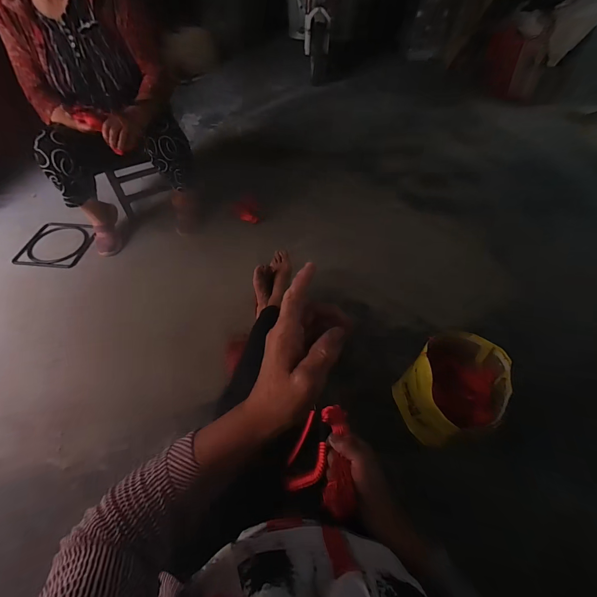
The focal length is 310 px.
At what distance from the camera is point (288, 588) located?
0.29 meters

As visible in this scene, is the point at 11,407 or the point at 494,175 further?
the point at 494,175

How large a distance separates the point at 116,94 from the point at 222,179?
0.96 meters

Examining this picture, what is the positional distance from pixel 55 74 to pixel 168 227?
58.7cm

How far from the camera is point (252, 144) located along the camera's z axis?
1946 mm

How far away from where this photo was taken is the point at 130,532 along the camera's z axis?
282mm

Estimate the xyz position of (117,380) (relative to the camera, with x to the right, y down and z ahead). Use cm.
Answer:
(-55.7, 25.1, 94.2)

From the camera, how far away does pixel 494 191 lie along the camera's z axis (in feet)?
3.66

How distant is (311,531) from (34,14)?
4.845 ft

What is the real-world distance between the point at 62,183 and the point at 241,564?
3.834 ft

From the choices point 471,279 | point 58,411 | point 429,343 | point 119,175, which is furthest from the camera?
point 119,175

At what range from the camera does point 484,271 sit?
3.729 ft

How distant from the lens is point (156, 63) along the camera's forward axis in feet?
3.34

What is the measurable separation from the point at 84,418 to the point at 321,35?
8.977 feet

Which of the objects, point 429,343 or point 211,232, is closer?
point 429,343

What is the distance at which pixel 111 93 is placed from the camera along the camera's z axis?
104.0 cm

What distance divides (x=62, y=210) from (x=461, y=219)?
176.4 centimetres

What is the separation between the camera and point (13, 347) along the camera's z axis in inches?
39.50

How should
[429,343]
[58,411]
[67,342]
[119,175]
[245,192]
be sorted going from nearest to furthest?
[429,343]
[58,411]
[67,342]
[119,175]
[245,192]

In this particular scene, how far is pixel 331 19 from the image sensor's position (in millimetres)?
2142

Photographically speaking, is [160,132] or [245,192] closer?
[160,132]

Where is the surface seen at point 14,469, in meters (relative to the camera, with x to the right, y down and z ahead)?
(-0.764, 0.461, 0.823)

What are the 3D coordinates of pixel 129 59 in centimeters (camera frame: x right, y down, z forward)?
(-55.0, -77.7, 99.6)
